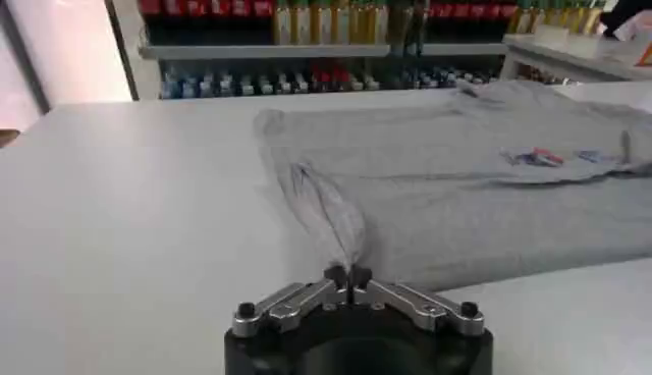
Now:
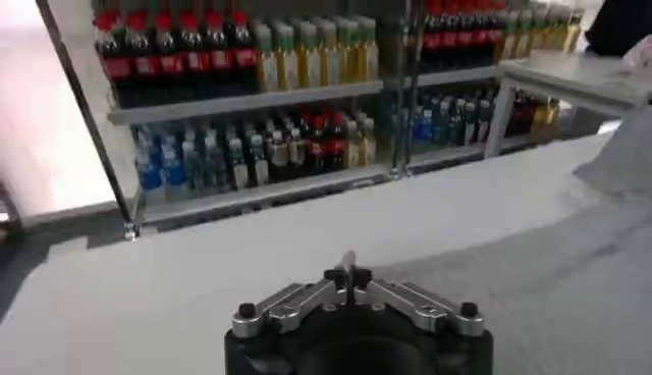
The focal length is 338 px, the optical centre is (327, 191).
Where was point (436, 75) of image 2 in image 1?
[443, 46]
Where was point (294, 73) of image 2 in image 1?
[307, 29]
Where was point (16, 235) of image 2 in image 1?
hidden
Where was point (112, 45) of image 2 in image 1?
out of view
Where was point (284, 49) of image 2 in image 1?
[299, 4]
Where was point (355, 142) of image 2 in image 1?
hidden
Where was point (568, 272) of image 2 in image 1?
[447, 146]
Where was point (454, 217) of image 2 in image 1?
[380, 113]
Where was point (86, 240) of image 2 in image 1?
hidden
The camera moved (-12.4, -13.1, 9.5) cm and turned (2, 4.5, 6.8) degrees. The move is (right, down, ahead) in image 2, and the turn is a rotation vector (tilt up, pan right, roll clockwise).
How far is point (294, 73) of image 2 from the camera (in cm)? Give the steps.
Same point in image 1: (307, 29)
Lens distortion: small
With the camera's turn undone = (307, 29) rotated by (-2, -4.5, -6.8) degrees = (262, 47)
Parallax in x = 262 − 294 = -32 px
Pixels from centre = 262 − 327 = -65 px
Depth = (focal length × move right − pixels from centre × move ahead) ÷ parallax = (338 × (-12.4) − (-65) × 9.5) ÷ (-32) = (-4191.2 − (-617.5)) ÷ (-32) = -3573.7 ÷ (-32) = 111.7 cm
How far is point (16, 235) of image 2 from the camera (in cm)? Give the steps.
Same point in image 1: hidden, so can't triangulate
Estimated depth ≈ 158.4 cm
